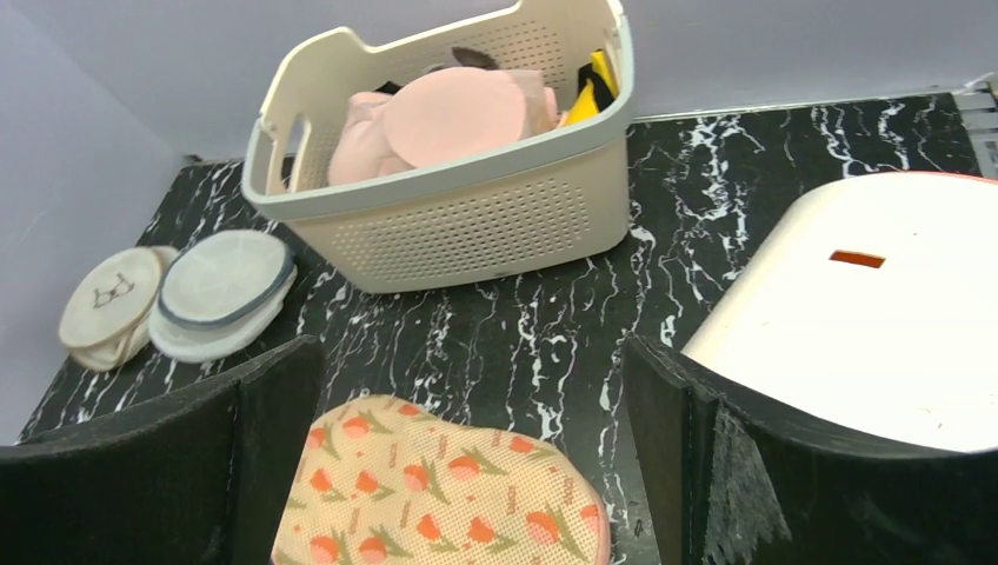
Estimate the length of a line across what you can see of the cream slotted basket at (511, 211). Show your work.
Physical size: about 35.2 cm
Edges: (242, 179), (628, 121)
Apparent size = sqrt((628 - 242)^2 + (179 - 121)^2) = 390 px
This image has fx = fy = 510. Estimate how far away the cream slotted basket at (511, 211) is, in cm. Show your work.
Distance from the camera = focal length * physical size / apparent size = 510 * 35.2 / 390 = 46.0 cm
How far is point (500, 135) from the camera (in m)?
0.476
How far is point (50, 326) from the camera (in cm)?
72.9
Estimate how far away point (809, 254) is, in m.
0.254
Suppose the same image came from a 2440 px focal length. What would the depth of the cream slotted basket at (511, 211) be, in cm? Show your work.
Distance from the camera = focal length * physical size / apparent size = 2440 * 35.2 / 390 = 220.2 cm
